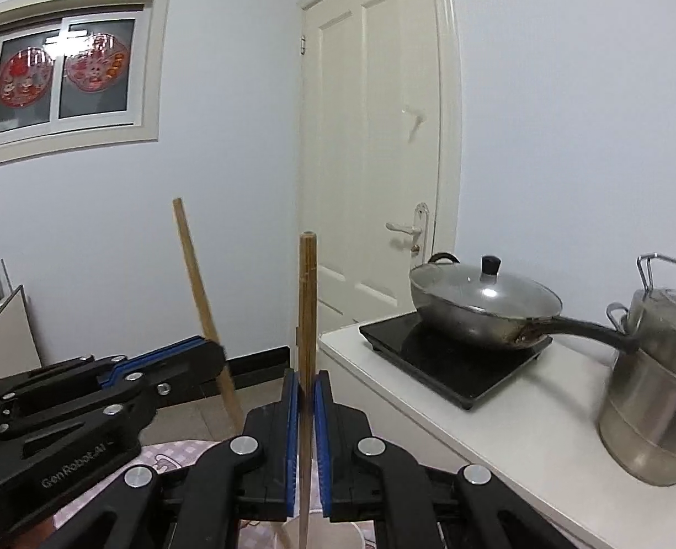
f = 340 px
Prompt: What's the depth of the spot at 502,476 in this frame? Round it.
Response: ~34 cm

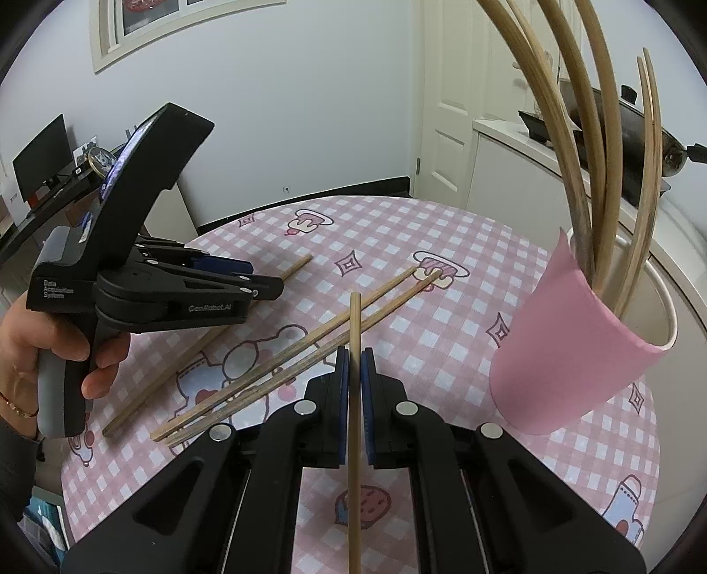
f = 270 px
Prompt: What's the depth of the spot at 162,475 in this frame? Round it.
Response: ~4 cm

